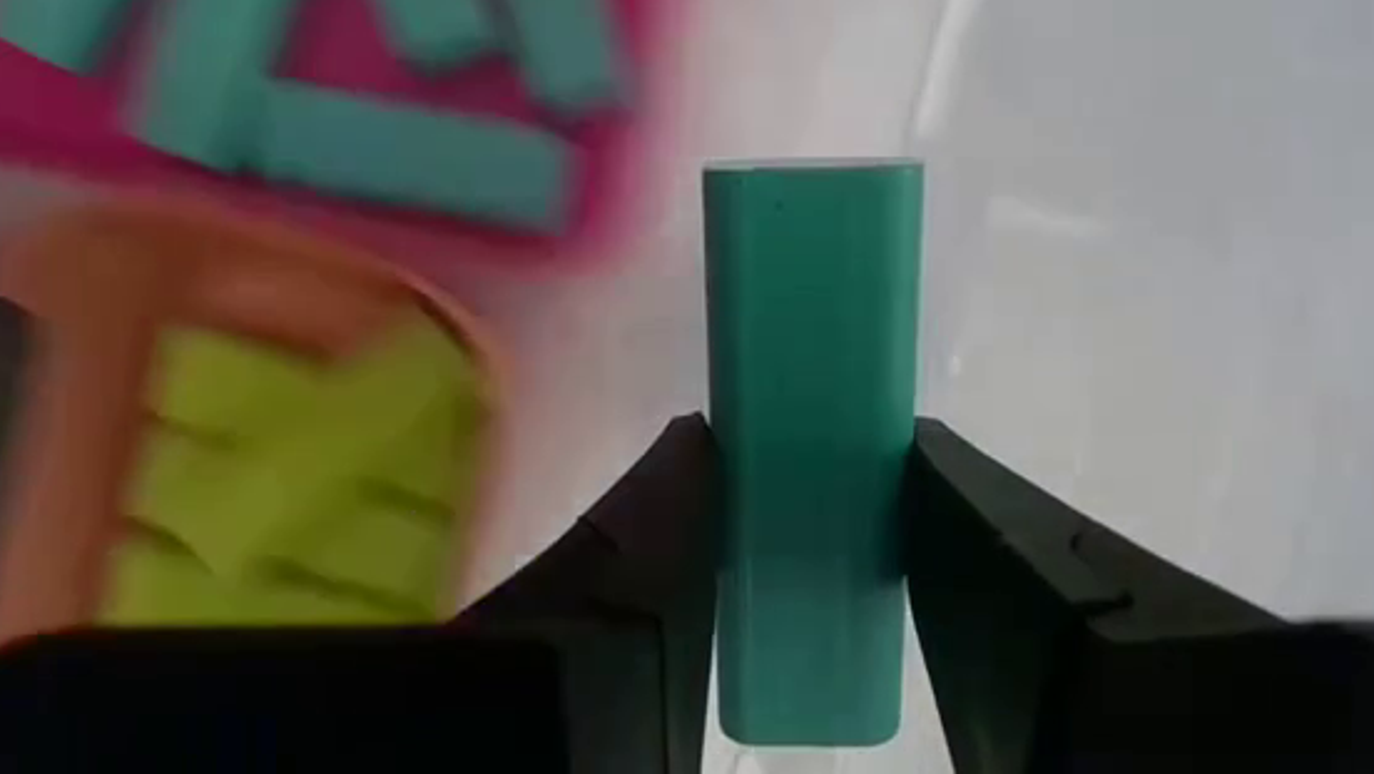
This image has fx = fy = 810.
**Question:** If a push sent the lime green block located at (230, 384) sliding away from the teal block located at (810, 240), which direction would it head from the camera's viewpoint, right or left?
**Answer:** left

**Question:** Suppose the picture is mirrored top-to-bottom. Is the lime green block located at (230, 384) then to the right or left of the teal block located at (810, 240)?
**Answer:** left

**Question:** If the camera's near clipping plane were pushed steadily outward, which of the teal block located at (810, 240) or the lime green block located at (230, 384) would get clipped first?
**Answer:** the teal block

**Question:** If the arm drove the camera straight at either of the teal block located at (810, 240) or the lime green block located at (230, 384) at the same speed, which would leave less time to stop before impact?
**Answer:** the teal block

